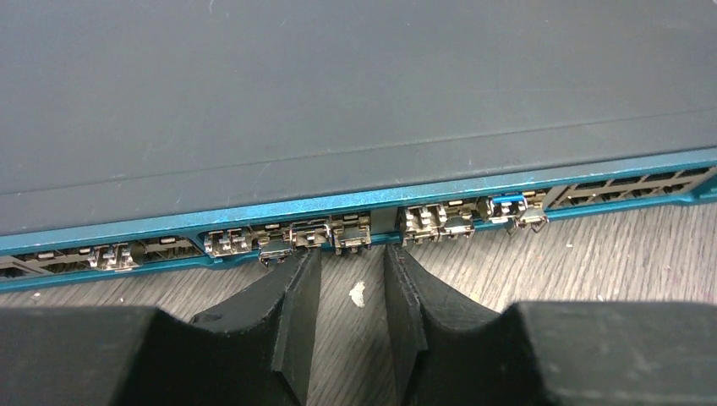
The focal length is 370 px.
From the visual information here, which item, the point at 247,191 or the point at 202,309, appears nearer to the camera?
the point at 247,191

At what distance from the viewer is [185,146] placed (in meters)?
0.129

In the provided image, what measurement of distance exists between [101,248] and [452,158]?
4.88 inches

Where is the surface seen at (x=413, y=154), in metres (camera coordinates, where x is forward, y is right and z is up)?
(0.127, 0.019, 0.018)

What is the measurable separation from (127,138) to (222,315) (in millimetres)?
94

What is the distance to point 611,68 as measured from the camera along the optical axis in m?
0.146

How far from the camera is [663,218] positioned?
16.0cm

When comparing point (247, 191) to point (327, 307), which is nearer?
point (247, 191)

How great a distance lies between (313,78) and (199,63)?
49mm

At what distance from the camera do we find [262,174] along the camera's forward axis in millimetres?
123

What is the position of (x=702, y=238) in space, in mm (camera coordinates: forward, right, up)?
(155, 147, -14)

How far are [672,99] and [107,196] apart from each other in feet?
0.679

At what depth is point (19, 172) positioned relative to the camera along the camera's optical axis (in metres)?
0.127

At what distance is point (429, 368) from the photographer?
56 millimetres

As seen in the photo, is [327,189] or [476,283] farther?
[476,283]

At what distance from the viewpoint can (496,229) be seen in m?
0.158

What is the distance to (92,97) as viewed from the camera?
142mm

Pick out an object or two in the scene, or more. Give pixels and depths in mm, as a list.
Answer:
- plug (351,237): 132 mm
